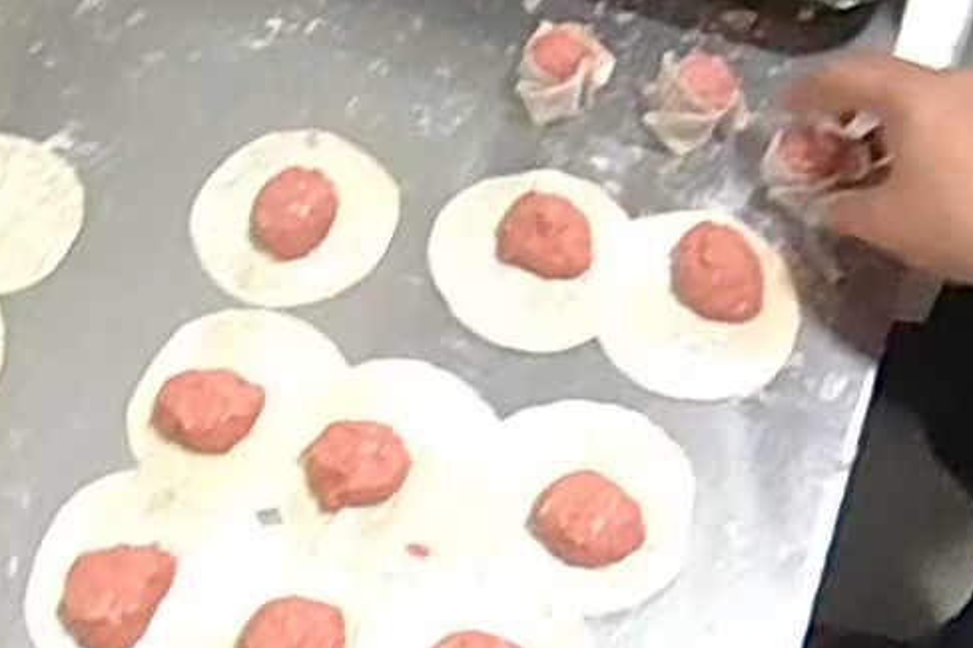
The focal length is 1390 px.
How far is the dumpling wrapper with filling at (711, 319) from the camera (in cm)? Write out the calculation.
Edge pixels: (599, 314), (801, 314)
Actual size ≈ 8.0 cm
Size in pixels = 801 − 599 = 202 px
Distance from the camera = focal length × actual size / size in pixels = 1390 × 8.0 / 202 = 55.0 cm
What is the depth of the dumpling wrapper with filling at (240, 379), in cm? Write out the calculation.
Edge pixels: (275, 313), (176, 496)
Actual size ≈ 8.0 cm
Size in pixels = √((275 − 176)² + (496 − 313)²) = 208 px
Distance from the camera = focal length × actual size / size in pixels = 1390 × 8.0 / 208 = 53.5 cm
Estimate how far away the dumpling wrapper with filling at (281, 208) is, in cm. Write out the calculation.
Edge pixels: (189, 219), (399, 219)
Actual size ≈ 8.7 cm
Size in pixels = 399 − 189 = 210 px
Distance from the camera = focal length × actual size / size in pixels = 1390 × 8.7 / 210 = 57.6 cm
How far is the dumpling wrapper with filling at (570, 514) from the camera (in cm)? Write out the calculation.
Edge pixels: (593, 401), (593, 620)
Actual size ≈ 8.0 cm
Size in pixels = 620 − 401 = 219 px
Distance from the camera = focal length × actual size / size in pixels = 1390 × 8.0 / 219 = 50.8 cm
